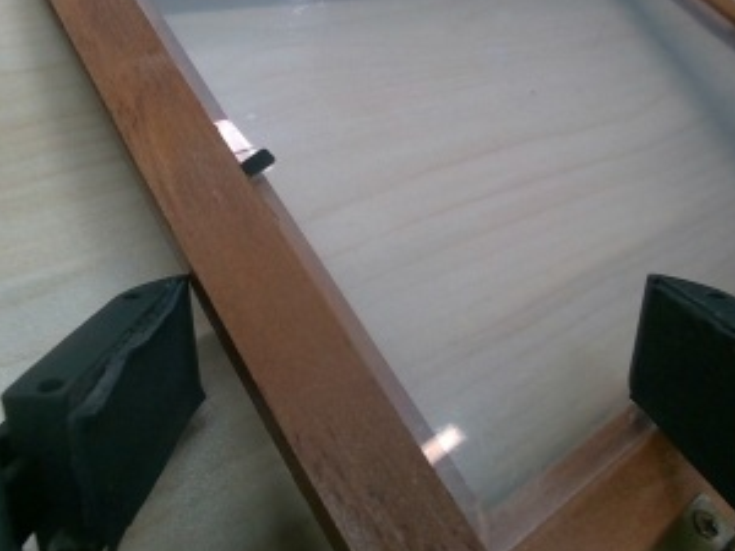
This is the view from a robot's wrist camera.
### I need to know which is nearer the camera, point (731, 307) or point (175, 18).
point (731, 307)

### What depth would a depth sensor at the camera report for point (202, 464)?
4.2 inches

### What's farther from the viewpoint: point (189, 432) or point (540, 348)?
point (540, 348)

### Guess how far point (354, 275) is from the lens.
5.4 inches

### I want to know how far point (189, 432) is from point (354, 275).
2.1 inches

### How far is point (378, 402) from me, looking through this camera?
3.1 inches

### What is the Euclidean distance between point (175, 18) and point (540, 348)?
5.5 inches

